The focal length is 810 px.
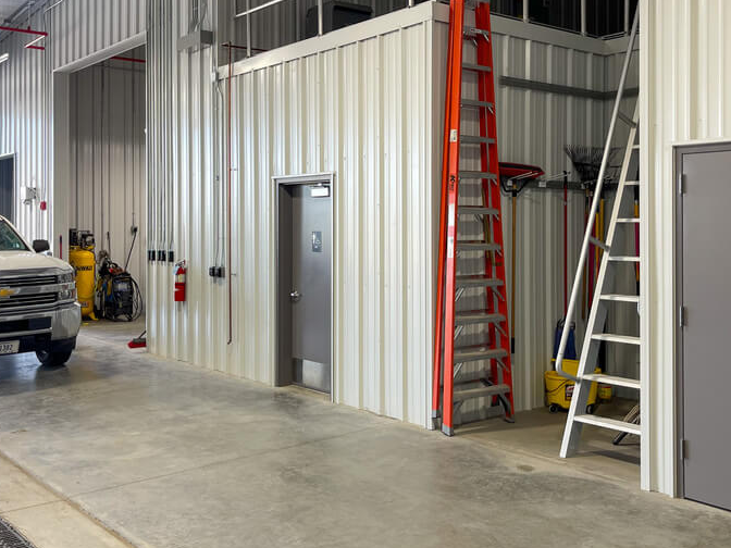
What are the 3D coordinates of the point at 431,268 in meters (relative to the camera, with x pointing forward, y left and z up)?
(7.37, -0.60, 0.06)

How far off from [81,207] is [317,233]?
29.5 ft

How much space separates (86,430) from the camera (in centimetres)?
761

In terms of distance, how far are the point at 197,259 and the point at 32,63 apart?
8.47m

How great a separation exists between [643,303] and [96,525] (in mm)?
3969

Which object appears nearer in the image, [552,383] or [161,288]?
[552,383]

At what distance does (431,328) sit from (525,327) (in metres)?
1.29

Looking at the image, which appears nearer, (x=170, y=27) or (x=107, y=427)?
(x=107, y=427)

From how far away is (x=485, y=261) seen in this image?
783 cm

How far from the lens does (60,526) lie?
517cm

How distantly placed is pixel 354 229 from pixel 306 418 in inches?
76.3

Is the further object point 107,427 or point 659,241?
point 107,427

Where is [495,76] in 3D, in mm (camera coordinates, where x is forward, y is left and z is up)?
(7720, -1260, 1914)

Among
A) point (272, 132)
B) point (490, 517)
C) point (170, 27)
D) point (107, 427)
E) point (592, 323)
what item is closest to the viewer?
point (490, 517)

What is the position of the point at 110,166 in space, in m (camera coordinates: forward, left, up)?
(16.82, 5.34, 2.25)

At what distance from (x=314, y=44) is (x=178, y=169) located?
3.44 m

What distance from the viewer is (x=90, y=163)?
54.1ft

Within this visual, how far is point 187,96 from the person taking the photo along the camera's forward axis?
36.0 ft

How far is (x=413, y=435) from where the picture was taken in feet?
24.0

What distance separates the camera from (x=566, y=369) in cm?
796

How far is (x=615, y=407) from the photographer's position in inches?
330

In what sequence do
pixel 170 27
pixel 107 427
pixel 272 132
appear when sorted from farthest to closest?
pixel 170 27, pixel 272 132, pixel 107 427

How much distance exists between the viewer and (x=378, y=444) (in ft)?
23.1
